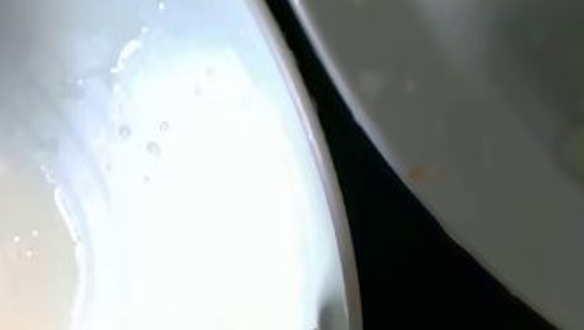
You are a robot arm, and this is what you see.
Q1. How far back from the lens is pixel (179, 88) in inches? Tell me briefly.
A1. 3.8 inches or so.

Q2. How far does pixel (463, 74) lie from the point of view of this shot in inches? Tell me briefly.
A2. The depth is 3.1 inches.

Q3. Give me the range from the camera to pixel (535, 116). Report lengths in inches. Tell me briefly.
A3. 3.1 inches or so.

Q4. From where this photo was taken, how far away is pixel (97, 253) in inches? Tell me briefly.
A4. Close to 4.5 inches.

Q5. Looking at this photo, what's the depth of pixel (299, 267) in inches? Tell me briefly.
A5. Maybe 3.8 inches.

